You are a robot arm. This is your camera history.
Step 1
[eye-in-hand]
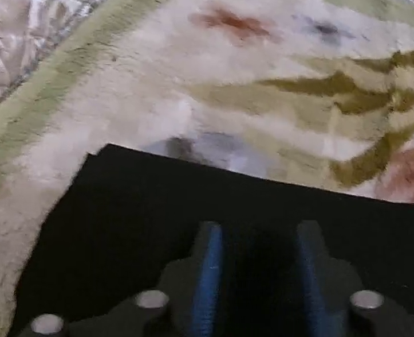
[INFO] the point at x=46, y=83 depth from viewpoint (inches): 7.4
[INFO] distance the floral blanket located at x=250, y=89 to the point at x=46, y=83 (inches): 4.8
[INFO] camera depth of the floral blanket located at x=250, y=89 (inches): 8.0
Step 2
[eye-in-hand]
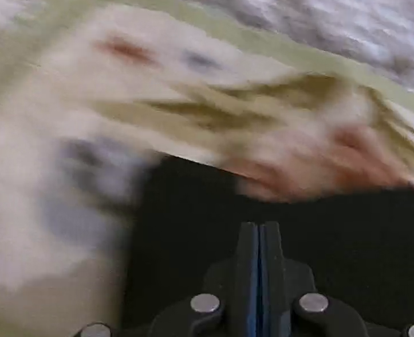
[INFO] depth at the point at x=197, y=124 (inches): 11.5
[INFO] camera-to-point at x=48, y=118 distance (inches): 9.2
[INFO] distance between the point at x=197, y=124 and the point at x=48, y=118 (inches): 4.8
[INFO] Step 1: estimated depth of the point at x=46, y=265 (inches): 5.0
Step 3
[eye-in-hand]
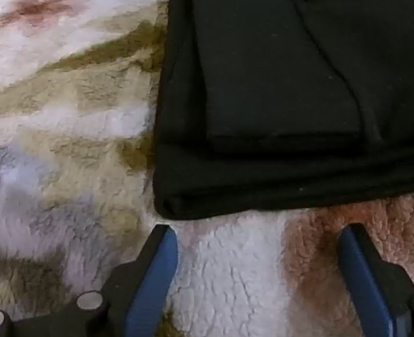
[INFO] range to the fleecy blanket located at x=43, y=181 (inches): 5.2
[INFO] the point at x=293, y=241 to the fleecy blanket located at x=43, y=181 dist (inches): 3.9
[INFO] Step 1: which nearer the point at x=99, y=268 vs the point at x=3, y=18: point at x=99, y=268
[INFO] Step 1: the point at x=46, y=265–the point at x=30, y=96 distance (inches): 4.0
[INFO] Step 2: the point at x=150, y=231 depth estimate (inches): 8.1
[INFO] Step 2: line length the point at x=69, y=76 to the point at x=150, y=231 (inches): 5.7
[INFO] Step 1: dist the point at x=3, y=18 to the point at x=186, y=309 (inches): 7.6
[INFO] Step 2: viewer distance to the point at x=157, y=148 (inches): 10.1
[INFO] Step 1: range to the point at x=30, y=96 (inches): 7.2
